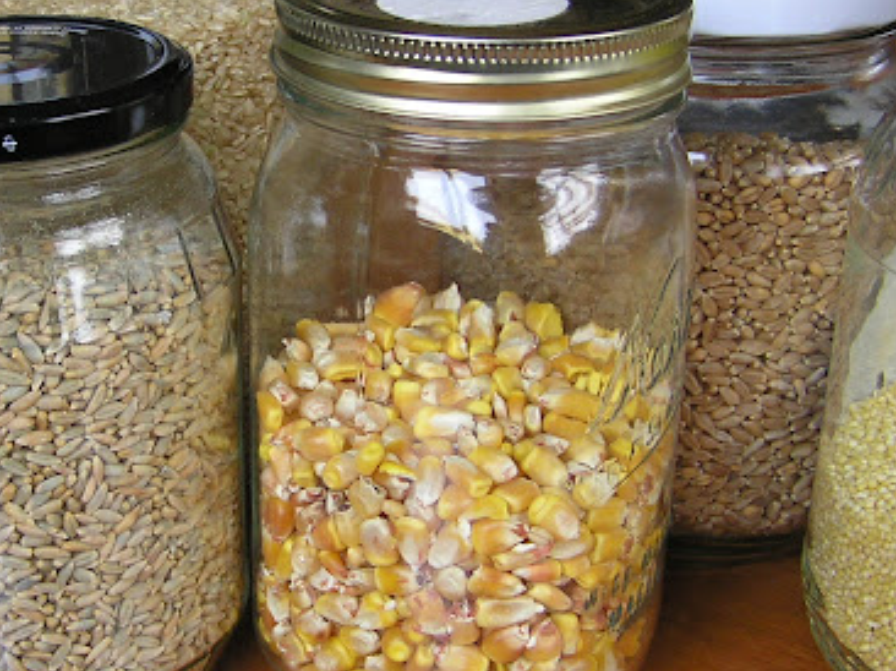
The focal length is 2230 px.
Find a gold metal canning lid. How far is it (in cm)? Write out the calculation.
Location: (483, 33)
Endpoints: (277, 28), (684, 42)
Apparent size = √((684 - 277)² + (42 - 28)²) = 407 px
Physical size ≈ 8.7 cm
Depth = focal length · physical size / apparent size = 2230 · 8.7 / 407 = 47.7 cm
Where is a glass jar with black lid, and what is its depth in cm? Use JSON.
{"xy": [13, 380], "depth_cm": 47.5}
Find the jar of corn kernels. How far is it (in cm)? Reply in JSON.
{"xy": [468, 341], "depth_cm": 49.5}
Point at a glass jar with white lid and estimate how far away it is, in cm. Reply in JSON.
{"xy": [762, 170], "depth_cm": 54.4}
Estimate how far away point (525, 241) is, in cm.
49.2
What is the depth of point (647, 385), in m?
0.509
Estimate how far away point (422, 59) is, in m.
0.466
